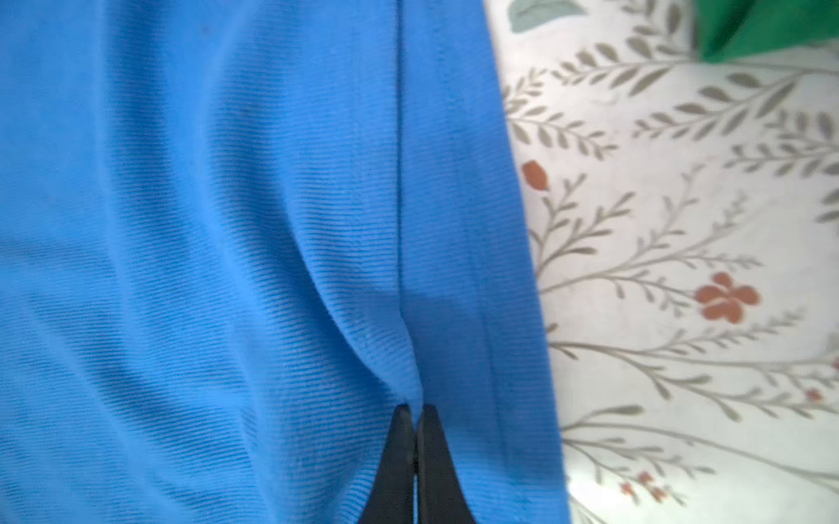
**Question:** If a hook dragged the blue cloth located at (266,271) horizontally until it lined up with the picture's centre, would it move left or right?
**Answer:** Right.

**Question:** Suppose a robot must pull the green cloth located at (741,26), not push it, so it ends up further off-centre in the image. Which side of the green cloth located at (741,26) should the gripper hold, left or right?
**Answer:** Right.

